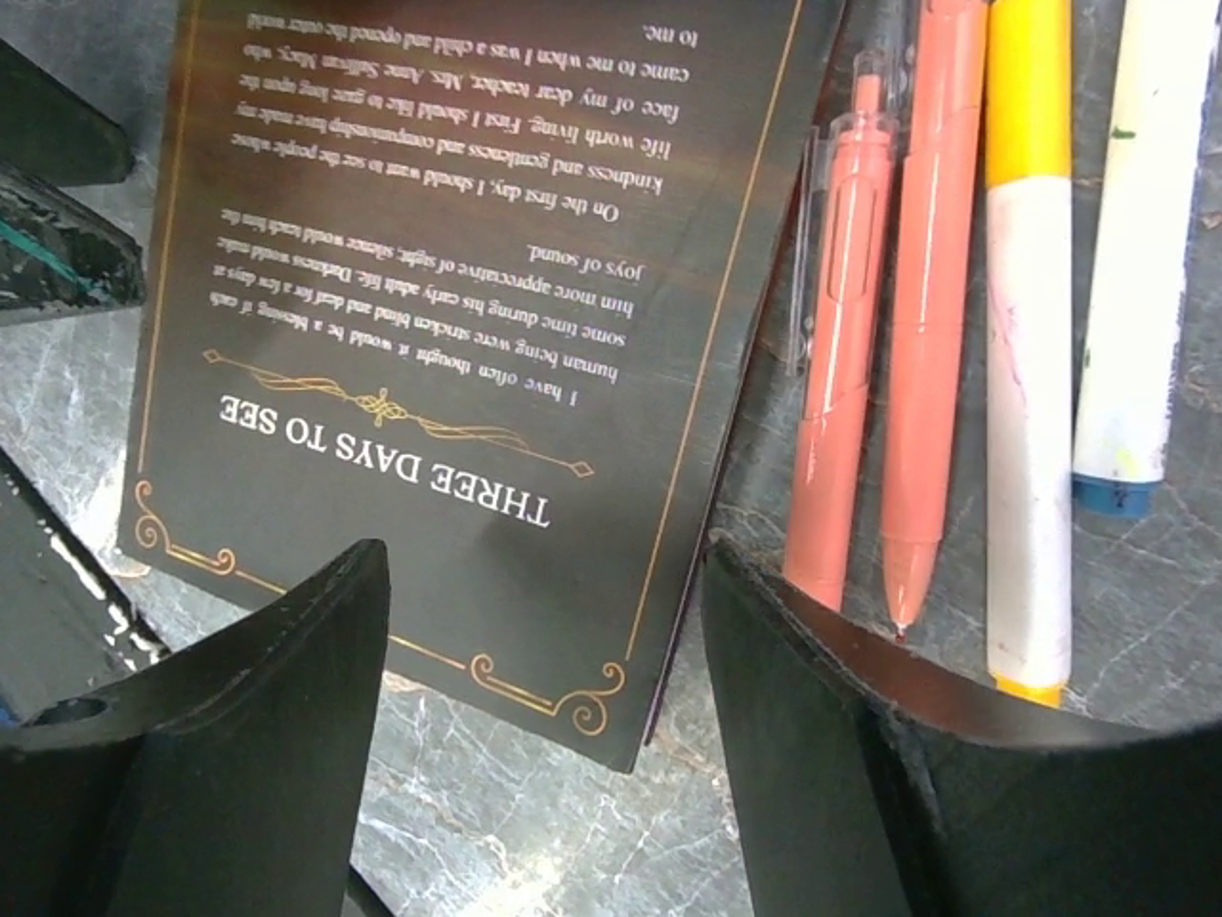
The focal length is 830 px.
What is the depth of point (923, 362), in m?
0.146
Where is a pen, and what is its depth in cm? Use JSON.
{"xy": [948, 77], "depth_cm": 13.9}
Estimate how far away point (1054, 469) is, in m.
0.141
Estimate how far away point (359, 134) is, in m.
0.172
